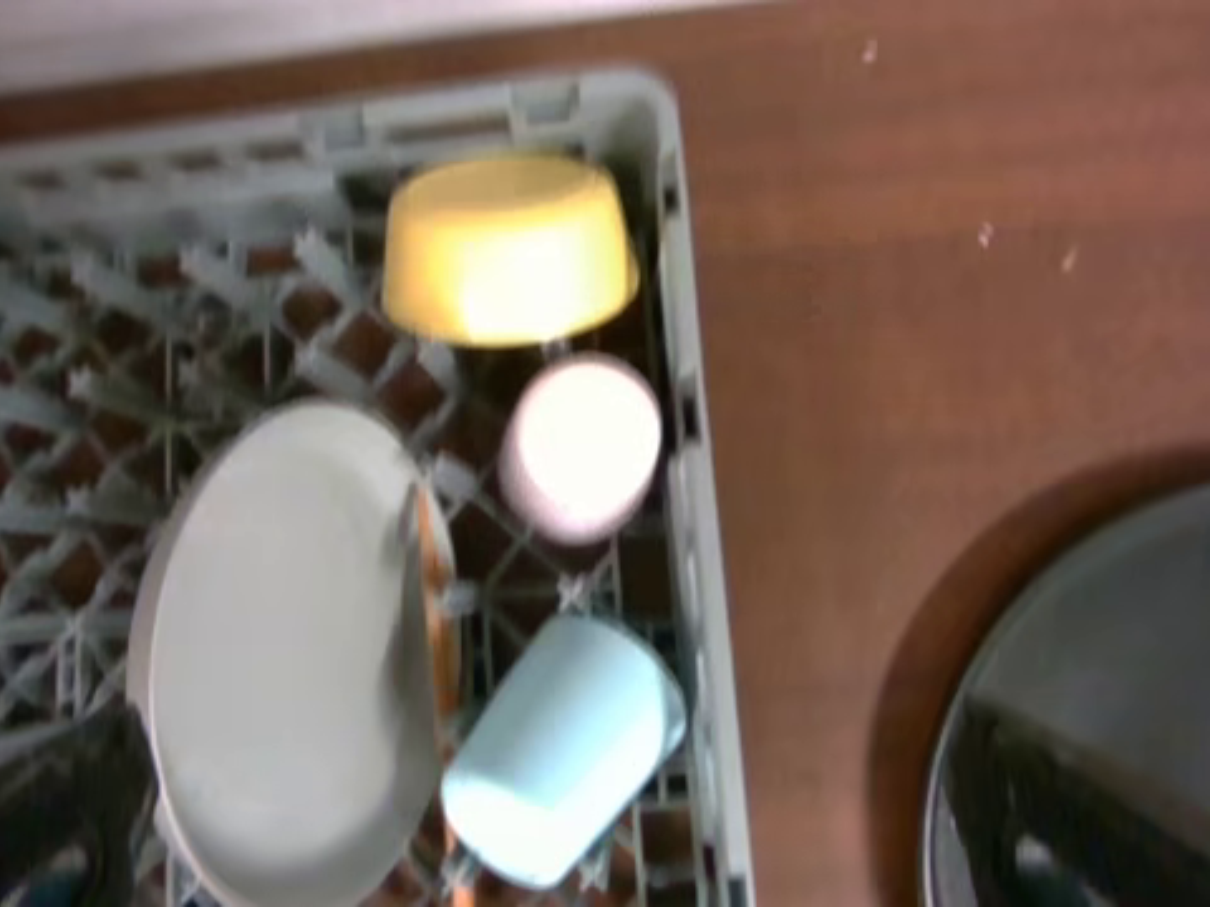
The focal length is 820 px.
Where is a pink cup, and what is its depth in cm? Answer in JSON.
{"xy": [581, 447], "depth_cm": 31.6}
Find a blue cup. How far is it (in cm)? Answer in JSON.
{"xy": [563, 752], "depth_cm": 30.1}
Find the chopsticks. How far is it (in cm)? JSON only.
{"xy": [432, 605], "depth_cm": 35.1}
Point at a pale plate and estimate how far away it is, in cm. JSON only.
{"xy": [293, 653], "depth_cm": 30.9}
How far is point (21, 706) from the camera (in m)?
0.42
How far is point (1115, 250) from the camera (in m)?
0.41
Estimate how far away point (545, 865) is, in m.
0.30
